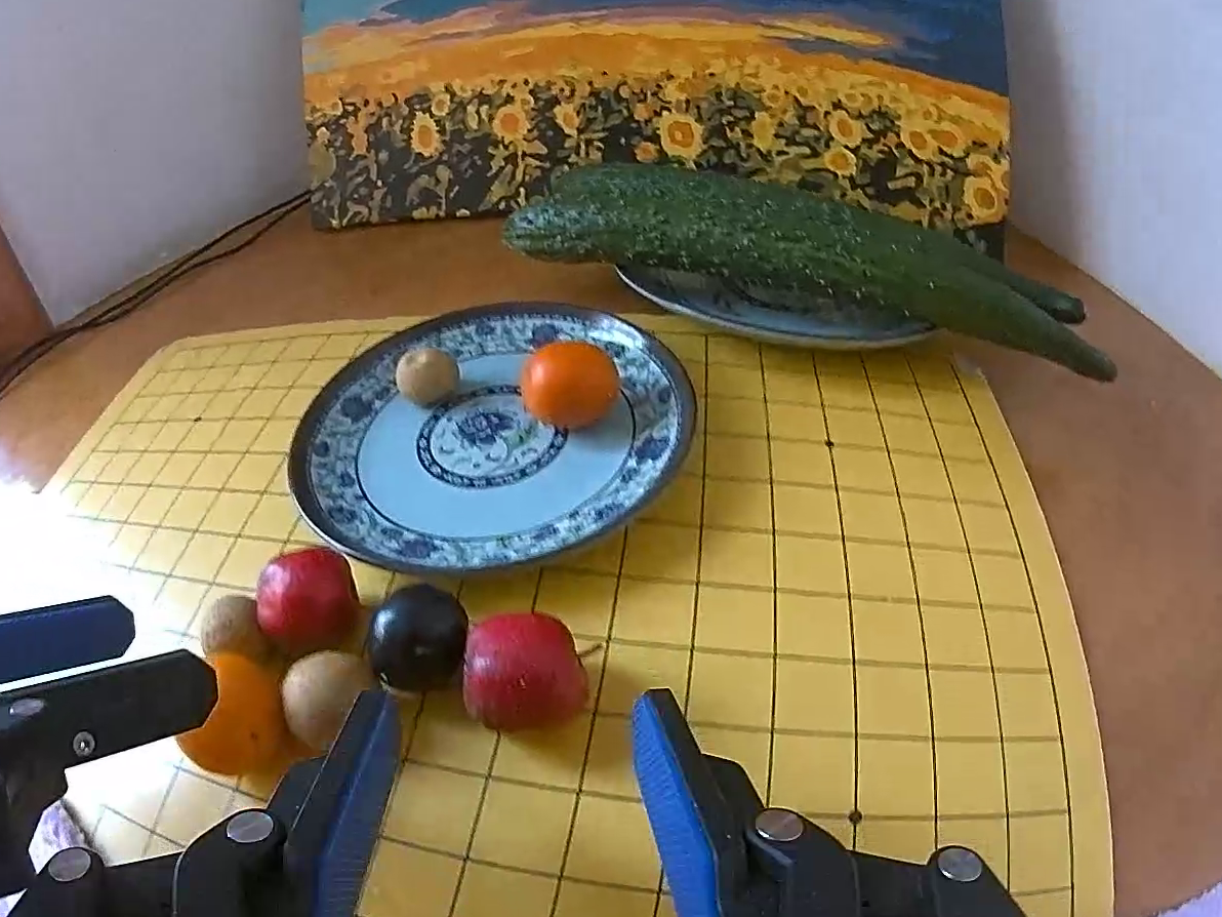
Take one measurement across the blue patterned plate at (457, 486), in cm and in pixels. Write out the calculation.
Physical size: about 14.8 cm
Edge pixels: (289, 476), (694, 399)
Size in pixels = sqrt((694 - 289)^2 + (476 - 399)^2) = 412 px
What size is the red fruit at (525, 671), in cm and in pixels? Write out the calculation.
Physical size: about 2.9 cm
Edge pixels: (462, 671), (585, 671)
Size in pixels = 585 - 462 = 123 px
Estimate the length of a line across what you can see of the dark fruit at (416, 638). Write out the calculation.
Physical size: about 2.8 cm
Edge pixels: (403, 690), (430, 586)
Size in pixels = sqrt((430 - 403)^2 + (690 - 586)^2) = 107 px
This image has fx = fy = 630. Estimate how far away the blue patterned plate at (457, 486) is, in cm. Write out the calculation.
Distance = focal length * physical size / size in pixels = 630 * 14.8 / 412 = 22.6 cm
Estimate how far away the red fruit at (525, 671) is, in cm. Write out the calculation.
Distance = focal length * physical size / size in pixels = 630 * 2.9 / 123 = 14.9 cm
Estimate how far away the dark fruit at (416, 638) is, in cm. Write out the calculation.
Distance = focal length * physical size / size in pixels = 630 * 2.8 / 107 = 16.5 cm
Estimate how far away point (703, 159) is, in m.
0.329
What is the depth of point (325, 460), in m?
0.232
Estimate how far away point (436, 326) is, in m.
0.272
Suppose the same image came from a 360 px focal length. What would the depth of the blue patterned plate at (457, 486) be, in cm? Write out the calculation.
Distance = focal length * physical size / size in pixels = 360 * 14.8 / 412 = 12.9 cm
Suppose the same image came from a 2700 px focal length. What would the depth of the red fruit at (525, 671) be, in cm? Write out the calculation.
Distance = focal length * physical size / size in pixels = 2700 * 2.9 / 123 = 63.7 cm
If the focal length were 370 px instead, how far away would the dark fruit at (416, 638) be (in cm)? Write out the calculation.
Distance = focal length * physical size / size in pixels = 370 * 2.8 / 107 = 9.7 cm
